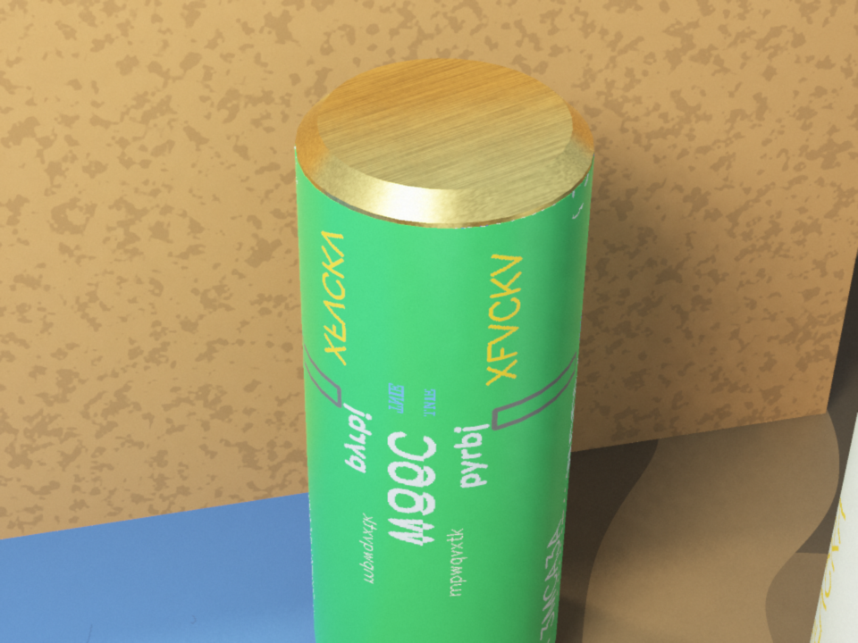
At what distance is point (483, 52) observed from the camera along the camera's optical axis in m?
0.367

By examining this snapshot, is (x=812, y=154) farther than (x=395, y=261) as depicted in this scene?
Yes

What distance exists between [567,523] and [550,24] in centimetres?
12.4

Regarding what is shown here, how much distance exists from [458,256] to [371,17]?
3.17 inches

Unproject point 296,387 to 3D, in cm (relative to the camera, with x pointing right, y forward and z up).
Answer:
(-3.1, 40.9, -1.5)

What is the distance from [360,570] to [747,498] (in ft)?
0.405

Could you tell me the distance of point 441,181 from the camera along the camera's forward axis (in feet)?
0.966

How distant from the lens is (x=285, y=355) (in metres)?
0.403

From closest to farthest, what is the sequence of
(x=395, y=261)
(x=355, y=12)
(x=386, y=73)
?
(x=395, y=261)
(x=386, y=73)
(x=355, y=12)

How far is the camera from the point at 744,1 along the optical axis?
37.5 centimetres

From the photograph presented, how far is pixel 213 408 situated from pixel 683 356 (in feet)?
0.379

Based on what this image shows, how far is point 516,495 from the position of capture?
334mm

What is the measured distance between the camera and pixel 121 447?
0.408 metres

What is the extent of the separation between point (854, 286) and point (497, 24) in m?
0.181

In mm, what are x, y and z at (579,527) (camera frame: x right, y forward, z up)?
(36, 421, -49)

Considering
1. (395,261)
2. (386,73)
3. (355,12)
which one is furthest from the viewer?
(355,12)

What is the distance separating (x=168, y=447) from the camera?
1.348ft

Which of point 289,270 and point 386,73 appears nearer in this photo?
point 386,73

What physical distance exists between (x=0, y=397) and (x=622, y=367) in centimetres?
14.7

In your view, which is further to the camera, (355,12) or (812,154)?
(812,154)

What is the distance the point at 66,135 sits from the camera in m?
0.356

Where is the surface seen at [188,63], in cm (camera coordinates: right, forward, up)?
(-4.8, 35.3, 5.2)

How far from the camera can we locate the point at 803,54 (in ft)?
1.269
